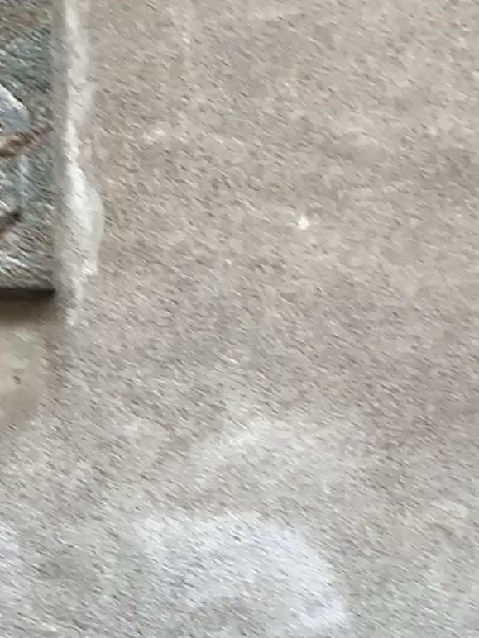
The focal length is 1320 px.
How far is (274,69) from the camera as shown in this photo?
2114 mm

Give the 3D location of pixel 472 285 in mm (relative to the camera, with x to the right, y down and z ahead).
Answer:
(363, -51, 2068)

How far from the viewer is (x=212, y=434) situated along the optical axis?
2.02m

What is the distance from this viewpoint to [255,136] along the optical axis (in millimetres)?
2096

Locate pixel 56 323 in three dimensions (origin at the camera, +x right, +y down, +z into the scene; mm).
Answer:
(-278, 7, 2031)

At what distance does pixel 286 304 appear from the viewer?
2.05 meters

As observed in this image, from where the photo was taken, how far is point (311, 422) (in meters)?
2.02

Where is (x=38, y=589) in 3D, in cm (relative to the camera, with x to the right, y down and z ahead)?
(-31, 41, 197)

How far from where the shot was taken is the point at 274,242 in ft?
6.79

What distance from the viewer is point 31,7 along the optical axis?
82.7 inches

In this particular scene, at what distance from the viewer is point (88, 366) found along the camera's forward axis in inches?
79.7

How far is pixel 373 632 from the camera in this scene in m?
1.97
